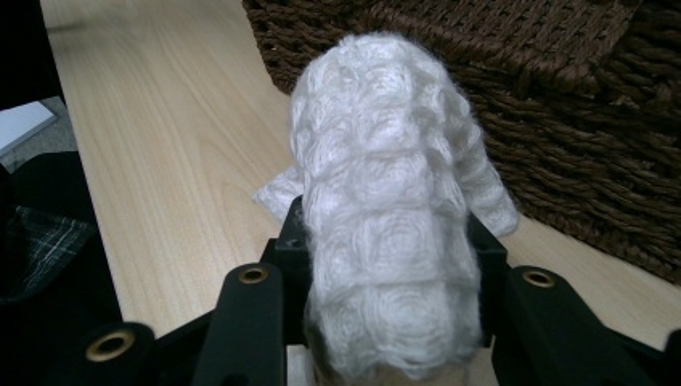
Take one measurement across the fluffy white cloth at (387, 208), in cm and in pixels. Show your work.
Real size ~ 7.0 cm
Edge pixels: (322, 57), (454, 363)
Apparent size = sqrt((454 - 322)**2 + (363 - 57)**2) = 333 px
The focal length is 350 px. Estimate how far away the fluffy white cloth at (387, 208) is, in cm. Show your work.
Distance = focal length * real size / apparent size = 350 * 7.0 / 333 = 7.4 cm
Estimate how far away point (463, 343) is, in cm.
6.3
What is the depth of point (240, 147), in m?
0.20
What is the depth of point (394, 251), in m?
0.06
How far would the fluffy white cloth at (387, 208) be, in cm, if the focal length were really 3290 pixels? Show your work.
Distance = focal length * real size / apparent size = 3290 * 7.0 / 333 = 69.2 cm
